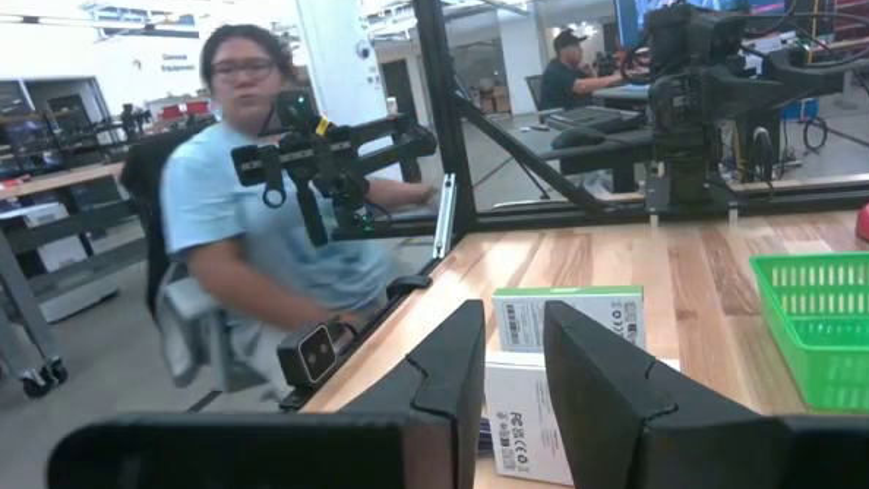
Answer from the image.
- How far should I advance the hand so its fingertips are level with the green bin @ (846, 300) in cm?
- Something like 27 centimetres.
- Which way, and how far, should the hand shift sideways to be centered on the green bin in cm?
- Maybe 32 centimetres to the right.
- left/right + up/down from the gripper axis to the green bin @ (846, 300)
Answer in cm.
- Shift 32 centimetres to the right and 14 centimetres down.
